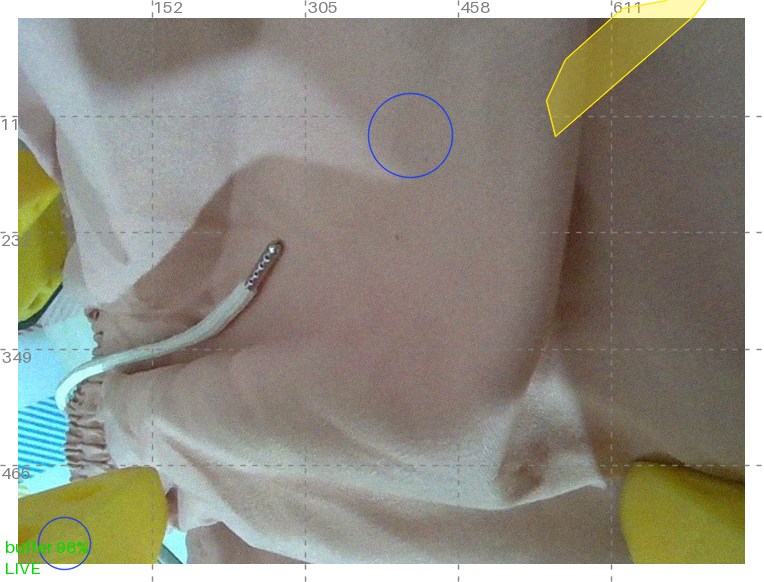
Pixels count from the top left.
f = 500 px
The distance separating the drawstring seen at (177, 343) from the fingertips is seventy-nine millimetres.
